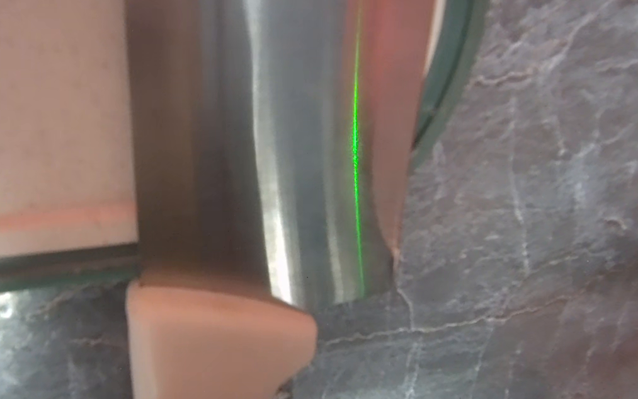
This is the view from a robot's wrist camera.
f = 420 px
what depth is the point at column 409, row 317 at Approx. 108 millimetres.
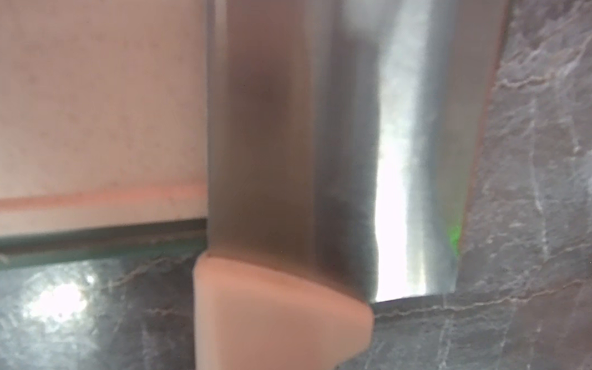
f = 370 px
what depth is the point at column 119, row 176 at Approx. 65 millimetres.
